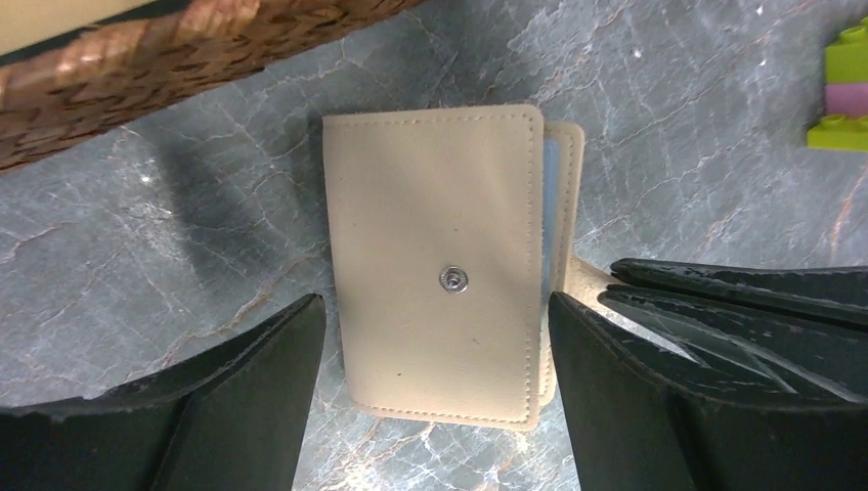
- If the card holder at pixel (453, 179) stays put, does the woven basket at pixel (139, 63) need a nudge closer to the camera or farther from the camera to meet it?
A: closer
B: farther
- B: farther
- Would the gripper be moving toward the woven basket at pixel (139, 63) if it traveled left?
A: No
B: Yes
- B: Yes
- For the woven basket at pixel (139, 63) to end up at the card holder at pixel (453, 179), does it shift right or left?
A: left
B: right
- B: right
